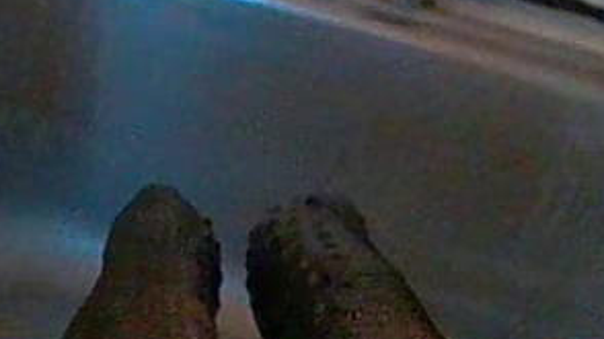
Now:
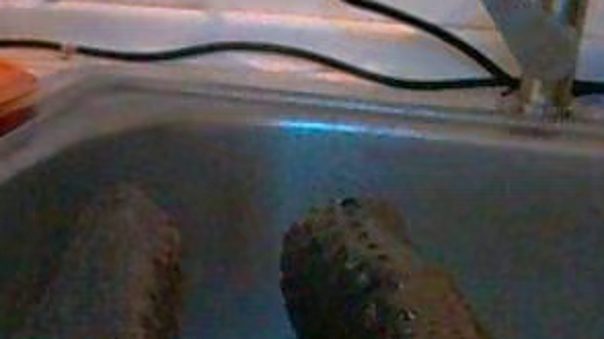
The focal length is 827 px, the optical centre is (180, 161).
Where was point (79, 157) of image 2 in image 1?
out of view
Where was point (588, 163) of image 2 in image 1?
[442, 59]
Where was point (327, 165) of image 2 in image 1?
[163, 20]
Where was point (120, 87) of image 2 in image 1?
out of view
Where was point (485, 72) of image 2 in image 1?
out of view
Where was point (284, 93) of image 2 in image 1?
out of view
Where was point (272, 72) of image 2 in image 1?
out of view
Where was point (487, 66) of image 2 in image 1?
out of view
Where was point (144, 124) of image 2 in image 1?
out of view
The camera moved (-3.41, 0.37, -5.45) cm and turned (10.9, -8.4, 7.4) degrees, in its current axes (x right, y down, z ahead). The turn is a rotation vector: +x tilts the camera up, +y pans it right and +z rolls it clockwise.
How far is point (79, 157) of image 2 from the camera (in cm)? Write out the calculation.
Match in image 1: out of view, so can't triangulate
Depth by eye ≈ 40.5 cm
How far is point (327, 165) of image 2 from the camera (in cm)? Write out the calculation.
Match in image 1: (163, 20)
Lens distortion: small
Corrected for the turn = (163, 20) rotated by (-10.9, 8.4, -7.4) degrees = (276, 174)
Disparity in x = 276 - 327 = -51 px
Pixels from centre = 276 - 180 = 96 px
Depth = (focal length × move right - pixels from centre × move ahead) / disparity = (827 × (-3.41) - 96 × (-5.45)) / (-51) = (-2820.07 - (-523.2)) / (-51) = -2296.87 / (-51) = 45.0 cm
